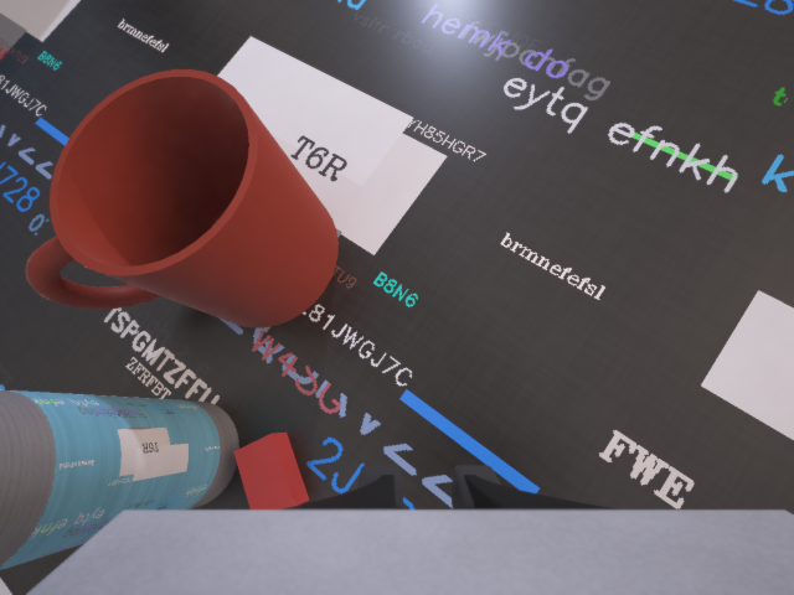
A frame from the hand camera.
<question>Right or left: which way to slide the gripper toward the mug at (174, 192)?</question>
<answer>left</answer>
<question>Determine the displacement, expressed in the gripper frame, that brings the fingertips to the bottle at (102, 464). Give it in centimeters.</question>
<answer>left: 9.2cm / up: 0.3cm / forward: 0.9cm</answer>
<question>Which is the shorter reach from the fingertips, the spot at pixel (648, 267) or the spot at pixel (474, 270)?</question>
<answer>the spot at pixel (474, 270)</answer>
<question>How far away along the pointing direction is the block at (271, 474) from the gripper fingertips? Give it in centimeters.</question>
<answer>5.8cm</answer>
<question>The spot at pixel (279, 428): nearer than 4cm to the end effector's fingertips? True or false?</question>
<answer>false</answer>
